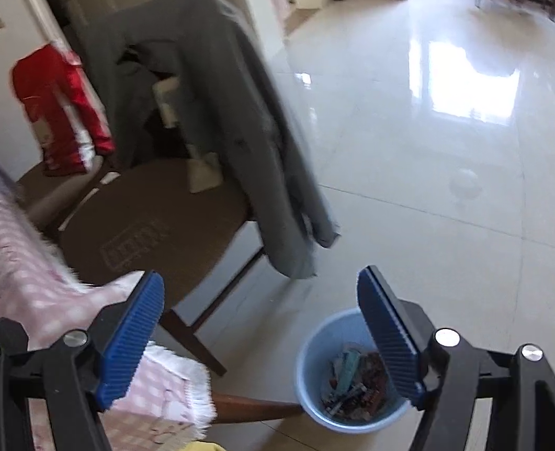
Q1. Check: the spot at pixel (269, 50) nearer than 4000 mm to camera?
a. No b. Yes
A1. b. Yes

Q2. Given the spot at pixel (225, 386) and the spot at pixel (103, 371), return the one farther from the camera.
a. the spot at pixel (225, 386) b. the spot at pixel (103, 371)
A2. a. the spot at pixel (225, 386)

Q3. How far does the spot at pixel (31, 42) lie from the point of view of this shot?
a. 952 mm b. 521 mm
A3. a. 952 mm

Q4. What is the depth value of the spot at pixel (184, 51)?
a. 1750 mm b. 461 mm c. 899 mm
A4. b. 461 mm

